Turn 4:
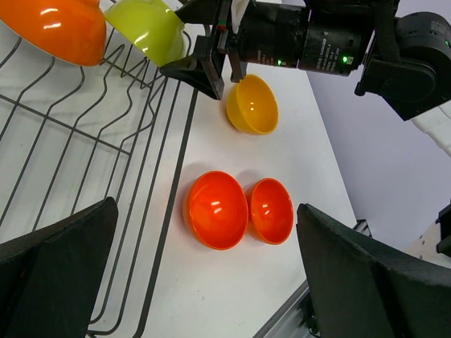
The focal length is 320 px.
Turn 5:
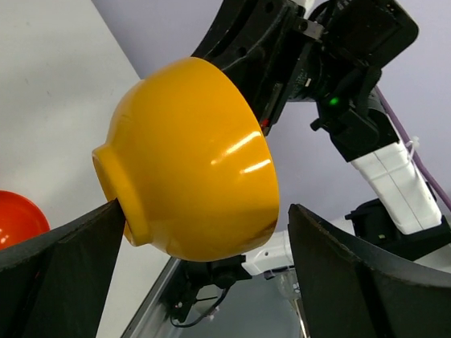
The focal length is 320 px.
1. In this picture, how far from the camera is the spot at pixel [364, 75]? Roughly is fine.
277mm.
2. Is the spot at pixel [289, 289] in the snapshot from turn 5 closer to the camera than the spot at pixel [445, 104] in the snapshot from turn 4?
No.
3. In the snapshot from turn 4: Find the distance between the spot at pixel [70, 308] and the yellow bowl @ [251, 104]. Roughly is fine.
543mm.
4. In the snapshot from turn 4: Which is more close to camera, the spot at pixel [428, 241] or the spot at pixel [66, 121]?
The spot at pixel [66, 121].
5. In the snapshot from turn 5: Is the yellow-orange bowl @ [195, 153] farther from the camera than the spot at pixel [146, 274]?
No.
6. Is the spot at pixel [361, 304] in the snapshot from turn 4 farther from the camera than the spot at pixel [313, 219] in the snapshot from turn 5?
No.
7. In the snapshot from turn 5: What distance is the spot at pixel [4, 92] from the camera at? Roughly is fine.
450mm.
